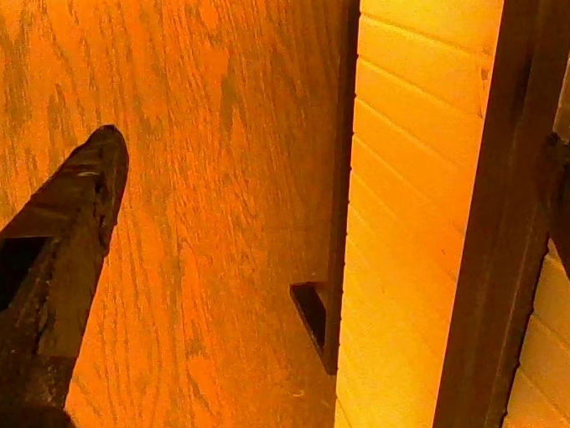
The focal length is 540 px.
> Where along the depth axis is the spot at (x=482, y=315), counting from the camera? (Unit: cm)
16.3 centimetres
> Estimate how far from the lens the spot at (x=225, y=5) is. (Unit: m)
0.364 metres
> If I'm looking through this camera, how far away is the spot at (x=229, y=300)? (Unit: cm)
47.5 centimetres
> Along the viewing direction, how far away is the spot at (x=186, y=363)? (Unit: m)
0.493 metres
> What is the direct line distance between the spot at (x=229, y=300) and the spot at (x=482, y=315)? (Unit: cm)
33.3 centimetres
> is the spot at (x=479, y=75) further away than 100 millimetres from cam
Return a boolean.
true
